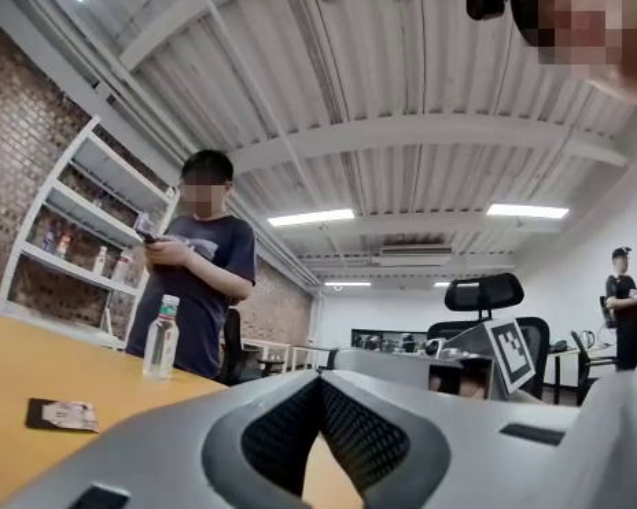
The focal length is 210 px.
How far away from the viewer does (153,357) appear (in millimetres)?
371

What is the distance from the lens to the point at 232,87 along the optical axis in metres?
1.605

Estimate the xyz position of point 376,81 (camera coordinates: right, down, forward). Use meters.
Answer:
(0.518, -1.535, 1.513)

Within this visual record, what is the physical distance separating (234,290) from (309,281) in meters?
4.755

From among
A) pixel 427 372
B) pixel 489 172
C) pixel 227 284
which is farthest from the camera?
pixel 489 172

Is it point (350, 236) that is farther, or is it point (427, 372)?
point (350, 236)

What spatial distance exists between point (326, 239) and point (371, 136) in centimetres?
257.9

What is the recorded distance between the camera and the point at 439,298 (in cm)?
458.2

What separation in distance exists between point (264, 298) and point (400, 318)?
3233 mm

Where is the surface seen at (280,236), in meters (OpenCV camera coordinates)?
(-0.701, -0.340, 3.822)

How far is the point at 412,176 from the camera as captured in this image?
2.508 metres

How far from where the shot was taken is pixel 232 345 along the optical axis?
1527 mm

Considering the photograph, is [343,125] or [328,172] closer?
[343,125]

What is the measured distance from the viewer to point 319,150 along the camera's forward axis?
6.470ft

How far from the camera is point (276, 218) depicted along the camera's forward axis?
2.669 meters

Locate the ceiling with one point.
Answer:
(407, 62)

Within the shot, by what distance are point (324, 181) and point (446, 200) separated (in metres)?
1.845

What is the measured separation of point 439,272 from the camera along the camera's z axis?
14.874ft
